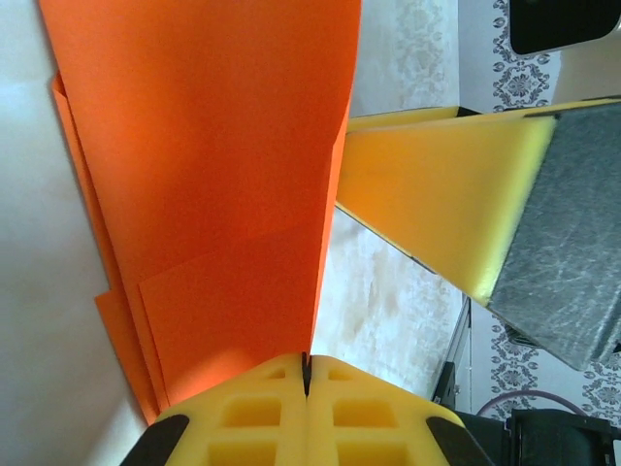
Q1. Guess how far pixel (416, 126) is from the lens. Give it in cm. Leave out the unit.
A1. 7.4

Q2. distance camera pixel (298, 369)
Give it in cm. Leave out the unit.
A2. 8.2

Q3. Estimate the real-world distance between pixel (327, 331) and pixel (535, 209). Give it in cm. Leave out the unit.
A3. 12.5

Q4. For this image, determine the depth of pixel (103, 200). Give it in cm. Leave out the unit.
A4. 7.9

